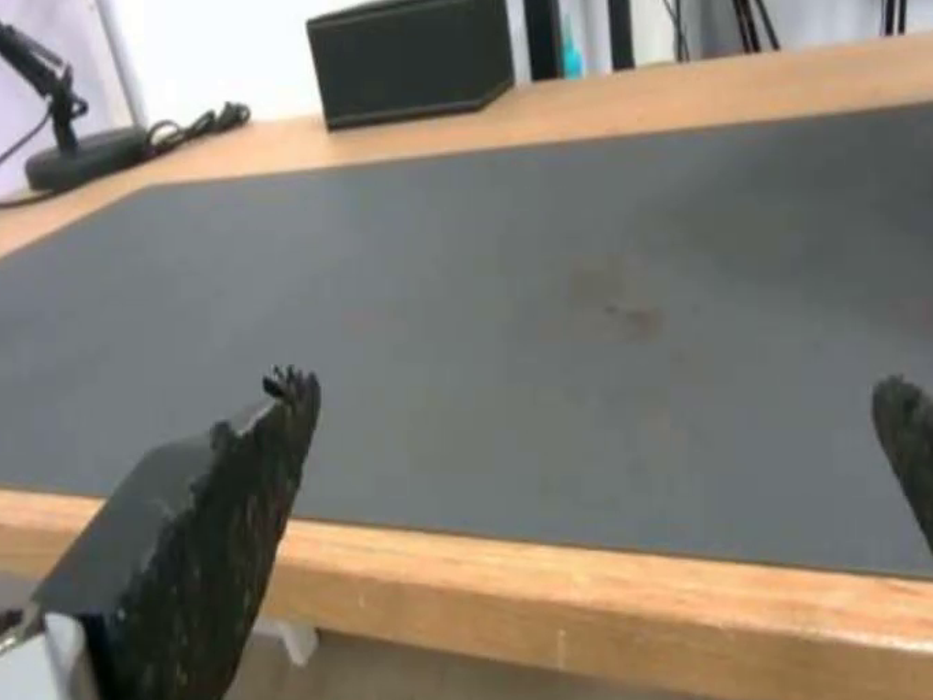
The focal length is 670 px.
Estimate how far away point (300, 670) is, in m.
1.273
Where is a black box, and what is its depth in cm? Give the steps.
Position in the image: (426, 52)
Edge pixels: (318, 77), (508, 38)
Size in pixels = √((508 - 318)² + (77 - 38)²) = 194 px
Actual size ≈ 22.4 cm
Depth = focal length · actual size / size in pixels = 670 · 22.4 / 194 = 77.4 cm
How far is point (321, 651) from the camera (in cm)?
130.4
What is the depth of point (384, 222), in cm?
49.5
